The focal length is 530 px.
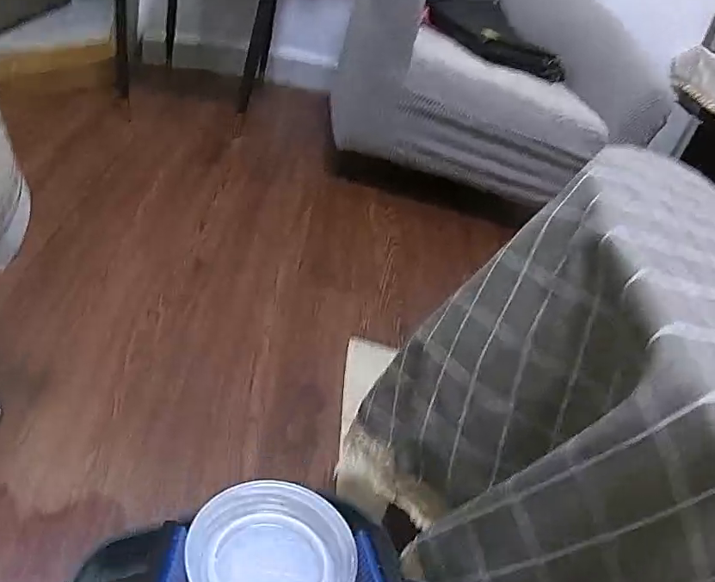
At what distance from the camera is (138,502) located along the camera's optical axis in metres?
0.56

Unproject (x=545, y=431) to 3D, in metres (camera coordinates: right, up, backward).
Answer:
(0.110, -0.075, -0.284)

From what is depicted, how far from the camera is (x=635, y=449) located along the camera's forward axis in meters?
0.18

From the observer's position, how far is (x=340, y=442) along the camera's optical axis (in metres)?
0.71

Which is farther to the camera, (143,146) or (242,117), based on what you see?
(242,117)

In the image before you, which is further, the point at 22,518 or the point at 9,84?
the point at 9,84

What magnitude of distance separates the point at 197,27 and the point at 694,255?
1.64m

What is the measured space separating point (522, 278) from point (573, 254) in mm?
45

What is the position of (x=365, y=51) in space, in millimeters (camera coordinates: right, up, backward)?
(32, 487, -995)

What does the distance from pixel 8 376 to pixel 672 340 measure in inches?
30.46

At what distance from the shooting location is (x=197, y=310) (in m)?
0.82

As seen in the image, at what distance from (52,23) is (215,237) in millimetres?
1795

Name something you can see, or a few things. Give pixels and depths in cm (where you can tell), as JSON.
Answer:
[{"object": "wooden floor", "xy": [146, 317], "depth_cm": 78.2}, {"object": "clear round plastic lid", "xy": [271, 562]}]

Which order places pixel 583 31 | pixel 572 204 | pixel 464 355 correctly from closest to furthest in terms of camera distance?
1. pixel 572 204
2. pixel 464 355
3. pixel 583 31

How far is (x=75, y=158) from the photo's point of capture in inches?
42.15

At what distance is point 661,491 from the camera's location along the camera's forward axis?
0.562 ft

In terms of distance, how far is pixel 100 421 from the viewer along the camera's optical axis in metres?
0.63

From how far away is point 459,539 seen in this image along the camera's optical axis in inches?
10.24
